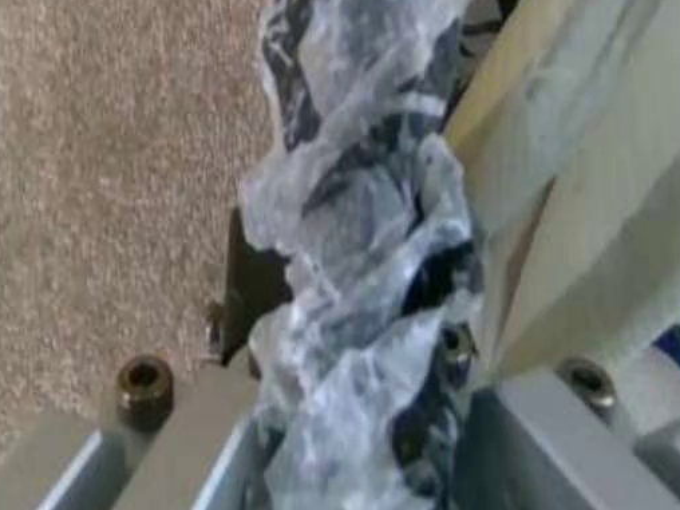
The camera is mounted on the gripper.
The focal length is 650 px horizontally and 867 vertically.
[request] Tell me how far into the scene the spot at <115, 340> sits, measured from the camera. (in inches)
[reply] 12.0
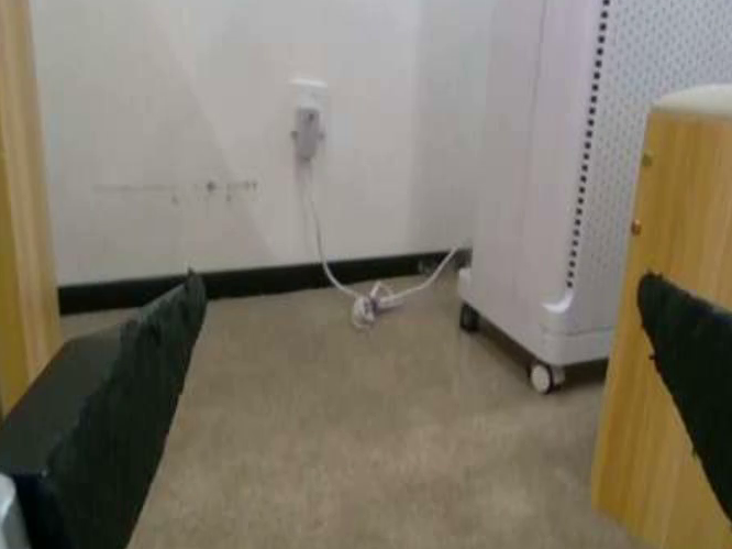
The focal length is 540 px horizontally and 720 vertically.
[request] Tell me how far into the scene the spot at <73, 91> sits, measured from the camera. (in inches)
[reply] 41.3
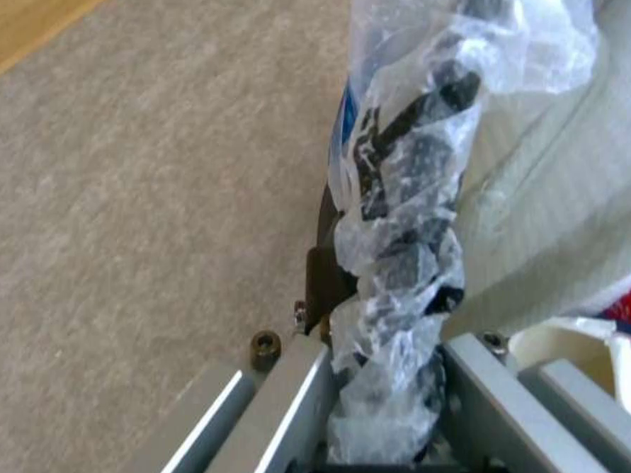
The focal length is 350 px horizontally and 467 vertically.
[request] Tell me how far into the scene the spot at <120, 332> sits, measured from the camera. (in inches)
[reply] 14.9
